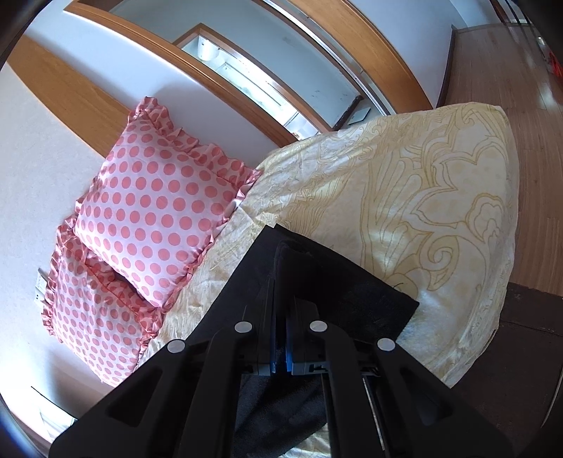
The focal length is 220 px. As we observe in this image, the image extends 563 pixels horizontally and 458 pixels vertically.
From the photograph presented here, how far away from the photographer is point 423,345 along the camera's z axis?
0.075 m

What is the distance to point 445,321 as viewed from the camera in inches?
2.87

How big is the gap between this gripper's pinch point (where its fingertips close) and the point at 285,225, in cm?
12.2

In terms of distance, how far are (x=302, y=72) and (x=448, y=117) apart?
2.468m

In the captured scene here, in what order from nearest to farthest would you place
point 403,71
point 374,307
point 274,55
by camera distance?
point 374,307 < point 403,71 < point 274,55

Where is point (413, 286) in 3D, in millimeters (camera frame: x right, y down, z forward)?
(70, 31, 97)

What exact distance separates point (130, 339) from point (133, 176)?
44.6 cm

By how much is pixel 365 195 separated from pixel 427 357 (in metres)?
0.131

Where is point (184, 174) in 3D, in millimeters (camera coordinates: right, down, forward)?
(-213, -117, 436)

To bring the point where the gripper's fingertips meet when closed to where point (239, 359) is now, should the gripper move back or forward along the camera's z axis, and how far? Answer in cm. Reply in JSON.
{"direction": "back", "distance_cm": 6.4}

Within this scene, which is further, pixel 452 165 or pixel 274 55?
pixel 274 55

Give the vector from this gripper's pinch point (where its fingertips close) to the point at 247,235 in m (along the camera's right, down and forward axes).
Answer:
(-0.050, -0.024, 0.185)

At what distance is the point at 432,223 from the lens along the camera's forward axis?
10.6 centimetres

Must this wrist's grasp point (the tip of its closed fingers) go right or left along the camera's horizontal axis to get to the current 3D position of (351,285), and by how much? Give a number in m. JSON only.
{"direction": "right", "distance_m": 0.042}

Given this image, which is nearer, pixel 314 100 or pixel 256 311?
pixel 256 311

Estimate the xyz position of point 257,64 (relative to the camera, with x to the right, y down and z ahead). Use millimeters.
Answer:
(-245, -1655, 1753)

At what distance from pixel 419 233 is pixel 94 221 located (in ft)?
2.016

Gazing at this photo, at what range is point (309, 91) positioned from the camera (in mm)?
2055

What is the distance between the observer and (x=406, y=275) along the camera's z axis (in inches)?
4.10

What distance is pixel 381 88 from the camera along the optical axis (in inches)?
43.99

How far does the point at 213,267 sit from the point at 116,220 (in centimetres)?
28.6

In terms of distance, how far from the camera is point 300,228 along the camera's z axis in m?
0.219

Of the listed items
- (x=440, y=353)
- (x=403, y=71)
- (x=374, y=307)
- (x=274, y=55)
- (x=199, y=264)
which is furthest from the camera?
(x=274, y=55)

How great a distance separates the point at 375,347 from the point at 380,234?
87 mm

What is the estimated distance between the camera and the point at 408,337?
3.28 inches

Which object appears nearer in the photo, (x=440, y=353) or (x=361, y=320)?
(x=440, y=353)

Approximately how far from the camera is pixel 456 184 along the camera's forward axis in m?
0.103
